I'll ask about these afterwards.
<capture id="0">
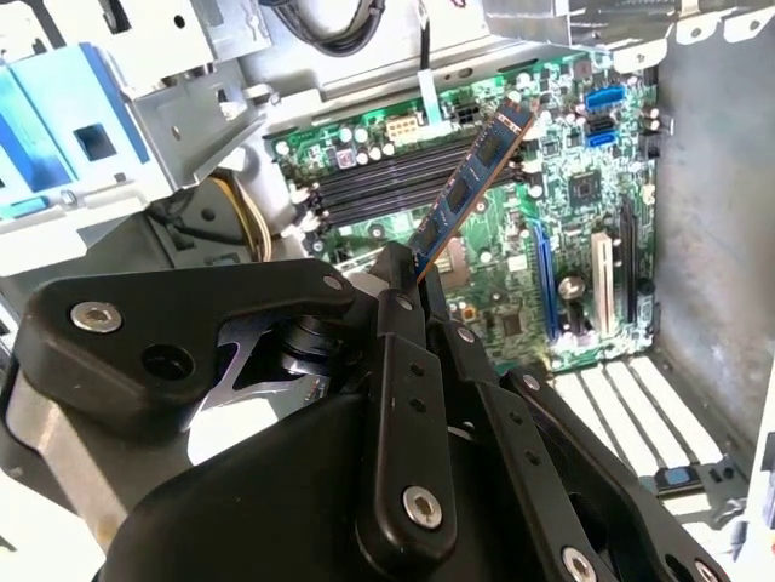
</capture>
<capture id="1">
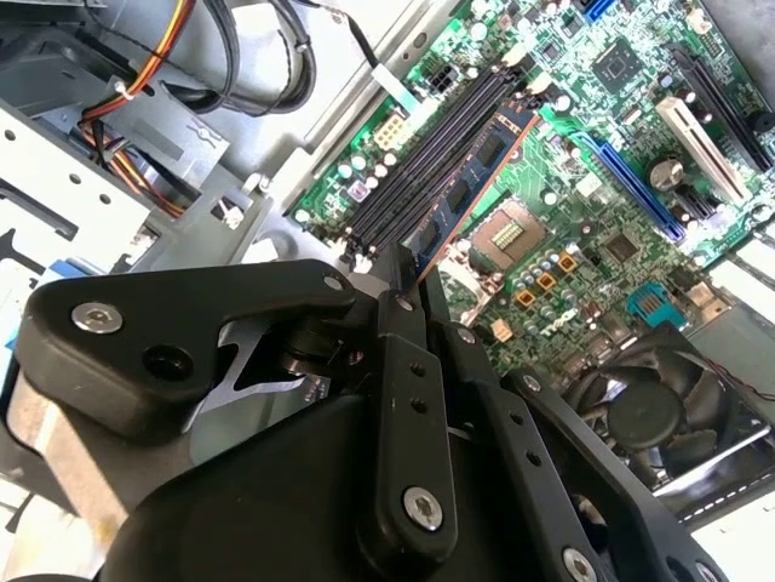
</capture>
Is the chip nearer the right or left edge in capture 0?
Right
